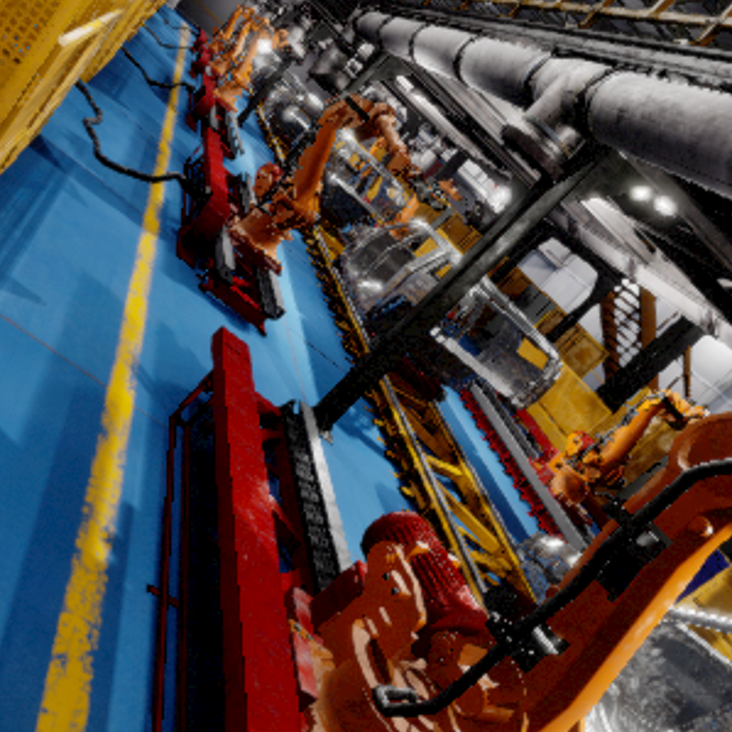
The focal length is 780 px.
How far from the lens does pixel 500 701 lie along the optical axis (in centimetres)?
274

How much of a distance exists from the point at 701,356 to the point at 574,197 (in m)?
34.1

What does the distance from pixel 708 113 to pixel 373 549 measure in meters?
3.17

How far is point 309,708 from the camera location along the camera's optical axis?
3.12m

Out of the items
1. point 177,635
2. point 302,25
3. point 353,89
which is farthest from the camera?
point 302,25

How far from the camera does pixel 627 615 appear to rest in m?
2.60

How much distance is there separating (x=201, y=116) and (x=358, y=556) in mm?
12107

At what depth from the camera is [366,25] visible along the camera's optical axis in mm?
12961

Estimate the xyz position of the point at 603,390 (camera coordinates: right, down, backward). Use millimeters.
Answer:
(4825, 545, -17802)

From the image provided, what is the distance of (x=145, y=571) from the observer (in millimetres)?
3746

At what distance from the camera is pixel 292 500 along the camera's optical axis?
5271mm

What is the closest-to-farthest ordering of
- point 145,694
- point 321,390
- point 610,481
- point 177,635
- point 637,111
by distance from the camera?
point 145,694 → point 177,635 → point 637,111 → point 321,390 → point 610,481

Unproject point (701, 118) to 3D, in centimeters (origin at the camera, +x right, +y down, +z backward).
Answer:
(178, -136, -475)

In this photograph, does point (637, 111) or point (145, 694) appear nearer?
point (145, 694)

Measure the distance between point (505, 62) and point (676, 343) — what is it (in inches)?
445

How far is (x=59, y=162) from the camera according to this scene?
7.52m

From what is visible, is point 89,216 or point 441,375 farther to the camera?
point 441,375

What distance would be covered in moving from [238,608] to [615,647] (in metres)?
1.33

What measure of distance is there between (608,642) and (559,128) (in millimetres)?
4584

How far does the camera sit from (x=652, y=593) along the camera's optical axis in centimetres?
258

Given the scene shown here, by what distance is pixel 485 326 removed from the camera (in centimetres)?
2326

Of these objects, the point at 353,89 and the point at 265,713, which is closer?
the point at 265,713

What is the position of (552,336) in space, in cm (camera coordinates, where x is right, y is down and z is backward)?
(409, -66, -1925)
